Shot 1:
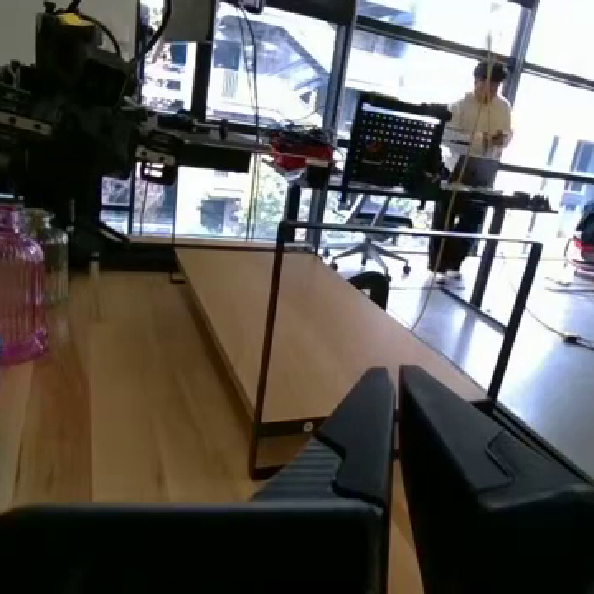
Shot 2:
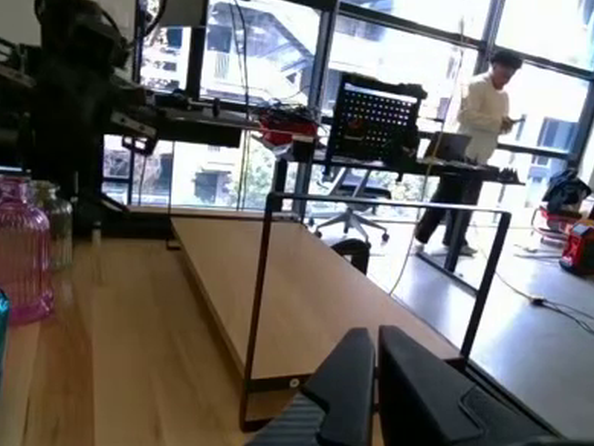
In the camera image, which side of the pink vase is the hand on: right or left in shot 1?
right
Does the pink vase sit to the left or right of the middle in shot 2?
left
